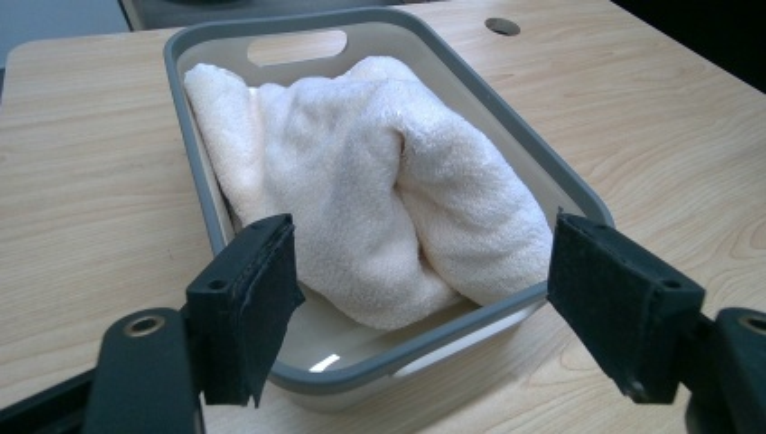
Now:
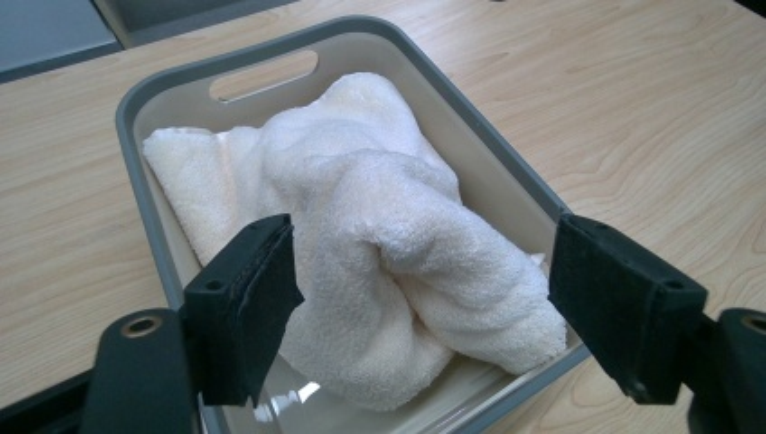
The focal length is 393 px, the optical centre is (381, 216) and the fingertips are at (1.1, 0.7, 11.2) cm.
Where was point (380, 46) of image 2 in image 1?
[403, 36]
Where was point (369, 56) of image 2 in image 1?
[392, 45]
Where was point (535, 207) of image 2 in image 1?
[542, 173]
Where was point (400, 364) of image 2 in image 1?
[405, 276]
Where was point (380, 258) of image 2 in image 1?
[402, 154]
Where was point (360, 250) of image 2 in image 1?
[387, 137]
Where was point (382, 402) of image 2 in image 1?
[383, 314]
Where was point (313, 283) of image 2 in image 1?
[337, 175]
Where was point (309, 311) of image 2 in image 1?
[330, 204]
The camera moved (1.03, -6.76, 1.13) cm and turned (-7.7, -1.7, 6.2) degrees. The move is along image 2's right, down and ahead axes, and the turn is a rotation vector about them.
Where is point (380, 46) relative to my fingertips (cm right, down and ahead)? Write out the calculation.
Match in image 1: (403, 36)
Lens distortion: small
Without the rotation = (403, 36) rotated by (7.7, 1.7, -6.2) degrees = (393, -35)
Shift in y = -35 − 46 = -81 px
Pixels from centre = -35 − 216 = -251 px
Depth = (focal length × move down − pixels from centre × move ahead) ÷ shift = (393 × (-6.76) − (-251) × 1.13) ÷ (-81) = (-2656.68 − (-283.63)) ÷ (-81) = -2373.05 ÷ (-81) = 29.3 cm
Right of the camera = (x − centre x) × depth ÷ focal length = (380 − 381) × 29.3 ÷ 393 = -0.1 cm
Down from the camera = (y − centre y) × depth ÷ focal length = (46 − 216) × 29.3 ÷ 393 = -12.7 cm
Offset = (right, down, depth) − fingertips = (-0.1, -12.7, 29.3) − (1.1, 0.7, 11.2) = (-1.2, -13.4, 18.1) cm
Would the fingertips close on that exact spot? no
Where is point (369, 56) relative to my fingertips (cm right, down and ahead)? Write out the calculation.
Match in image 1: (392, 45)
Lens distortion: small
Without the rotation = (392, 45) rotated by (7.7, 1.7, -6.2) degrees = (382, -23)
Shift in y = -23 − 56 = -79 px
Pixels from centre = -23 − 216 = -239 px
Depth = (focal length × move down − pixels from centre × move ahead) ÷ shift = (393 × (-6.76) − (-239) × 1.13) ÷ (-79) = (-2656.68 − (-270.07)) ÷ (-79) = -2386.61 ÷ (-79) = 30.2 cm
Right of the camera = (x − centre x) × depth ÷ focal length = (369 − 381) × 30.2 ÷ 393 = -0.9 cm
Down from the camera = (y − centre y) × depth ÷ focal length = (56 − 216) × 30.2 ÷ 393 = -12.3 cm
Offset = (right, down, depth) − fingertips = (-0.9, -12.3, 30.2) − (1.1, 0.7, 11.2) = (-2.0, -13.0, 19.0) cm
Would the fingertips close on that exact spot? no
